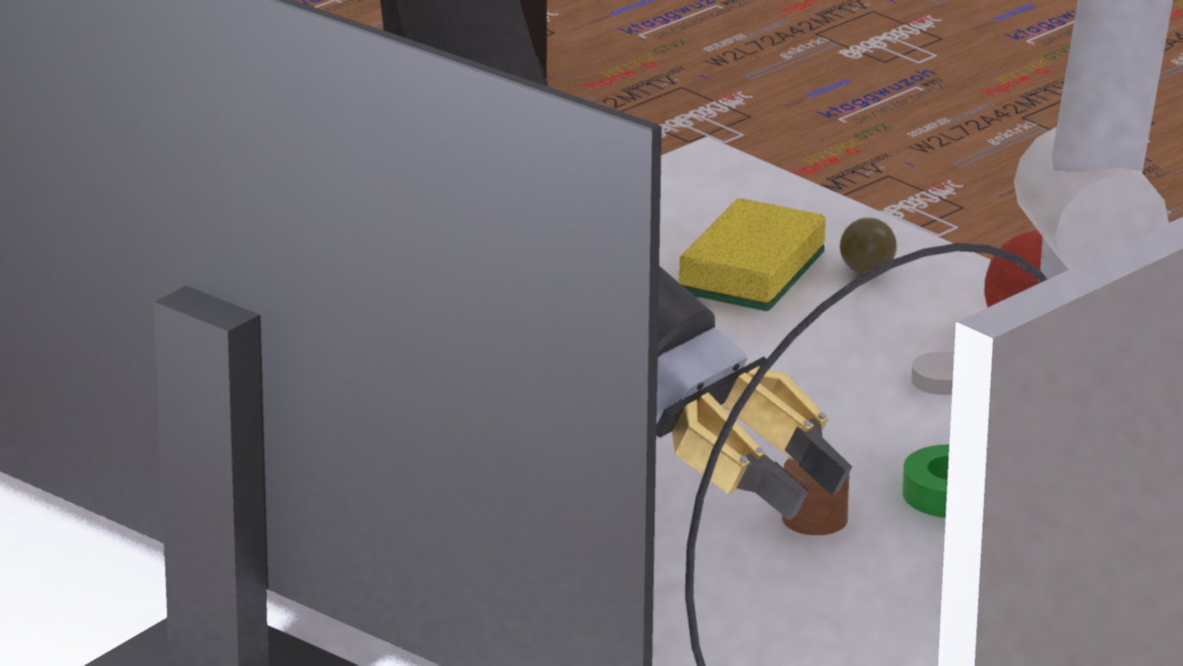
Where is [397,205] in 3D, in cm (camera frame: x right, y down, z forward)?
(-10.1, -6.7, 235.6)

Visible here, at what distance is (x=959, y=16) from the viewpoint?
508.7cm

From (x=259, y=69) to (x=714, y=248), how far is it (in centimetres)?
76.3

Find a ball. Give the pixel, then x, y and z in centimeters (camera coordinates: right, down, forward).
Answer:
(867, 244), at (19.0, -6.1, 310.3)

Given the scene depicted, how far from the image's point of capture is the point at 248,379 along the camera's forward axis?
2464mm

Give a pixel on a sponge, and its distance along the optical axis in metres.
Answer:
(753,253), 3.090 metres

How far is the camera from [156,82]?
244.1 centimetres

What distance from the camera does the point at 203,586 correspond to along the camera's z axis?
2.529 m

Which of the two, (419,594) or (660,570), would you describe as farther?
(660,570)

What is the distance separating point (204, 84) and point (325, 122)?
0.287 ft

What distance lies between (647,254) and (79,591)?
624mm

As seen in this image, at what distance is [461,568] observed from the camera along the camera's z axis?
7.959 ft

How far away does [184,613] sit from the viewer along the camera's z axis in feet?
8.361

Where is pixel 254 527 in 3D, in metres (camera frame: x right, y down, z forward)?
(-0.188, 0.109, 2.509)

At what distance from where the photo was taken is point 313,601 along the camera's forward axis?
251.5cm

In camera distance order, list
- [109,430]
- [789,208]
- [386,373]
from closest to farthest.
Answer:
[386,373]
[109,430]
[789,208]

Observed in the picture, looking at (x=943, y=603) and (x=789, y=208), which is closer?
(x=943, y=603)

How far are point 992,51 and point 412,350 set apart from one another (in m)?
2.686

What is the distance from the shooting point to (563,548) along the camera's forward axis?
2.370 m
